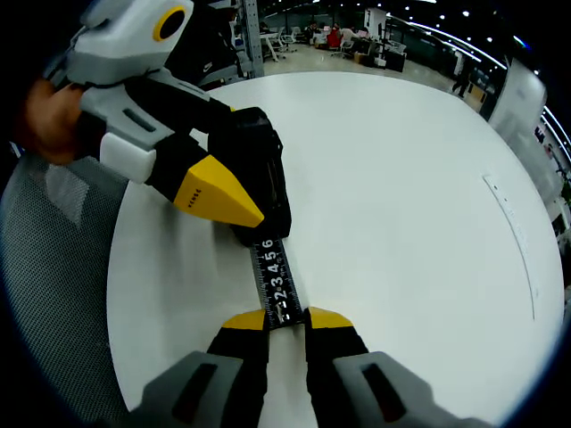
What's the depth of pixel (409, 352) in this frame? Round it.
=> It's 10 cm away.
What's the depth of pixel (315, 168) in this frame? Round it.
=> It's 19 cm away.
What's the depth of pixel (342, 94) in this frame? Round it.
=> It's 30 cm away.
